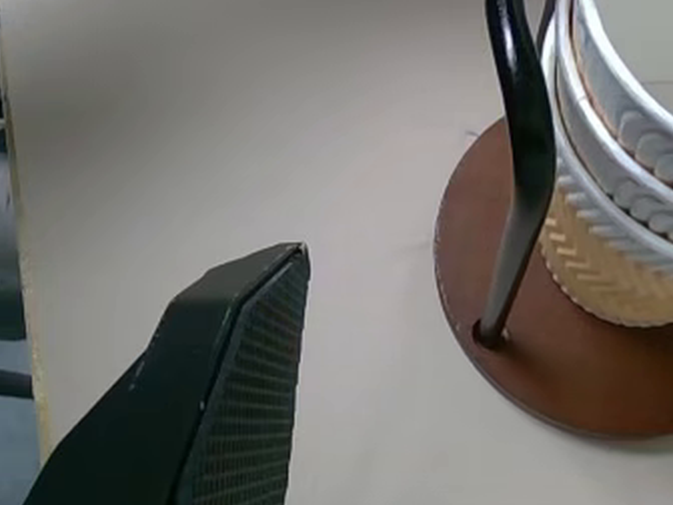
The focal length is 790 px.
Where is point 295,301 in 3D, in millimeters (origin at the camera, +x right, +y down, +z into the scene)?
(-5, 6, 100)

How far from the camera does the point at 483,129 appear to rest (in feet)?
0.816

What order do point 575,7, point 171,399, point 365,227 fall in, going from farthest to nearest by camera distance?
1. point 365,227
2. point 575,7
3. point 171,399

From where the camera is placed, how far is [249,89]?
0.262 meters

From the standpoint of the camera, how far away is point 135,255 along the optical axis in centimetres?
24.8

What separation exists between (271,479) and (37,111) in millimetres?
214

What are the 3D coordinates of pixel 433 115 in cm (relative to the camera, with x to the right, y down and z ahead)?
(3.2, -4.4, 25.2)

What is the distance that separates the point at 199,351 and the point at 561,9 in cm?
9.4

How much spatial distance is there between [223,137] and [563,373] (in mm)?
128

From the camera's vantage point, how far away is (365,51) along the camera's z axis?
26.2cm

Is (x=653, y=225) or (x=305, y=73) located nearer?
(x=653, y=225)

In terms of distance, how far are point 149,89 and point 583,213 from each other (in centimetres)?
16.4

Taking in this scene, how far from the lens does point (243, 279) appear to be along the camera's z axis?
0.089 metres

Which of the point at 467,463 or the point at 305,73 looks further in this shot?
the point at 305,73

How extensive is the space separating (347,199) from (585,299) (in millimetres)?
80

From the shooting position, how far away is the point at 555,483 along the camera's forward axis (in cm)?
21.4

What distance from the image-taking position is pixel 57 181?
0.259 metres

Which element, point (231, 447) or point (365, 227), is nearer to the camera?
point (231, 447)

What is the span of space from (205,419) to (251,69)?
0.211 metres

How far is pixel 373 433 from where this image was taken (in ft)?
0.731

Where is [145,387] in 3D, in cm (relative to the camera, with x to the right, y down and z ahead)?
(-1.6, 1.1, 7.1)

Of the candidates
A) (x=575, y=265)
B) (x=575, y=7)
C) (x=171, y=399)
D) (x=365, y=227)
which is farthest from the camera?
(x=365, y=227)

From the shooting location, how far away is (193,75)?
0.266 m
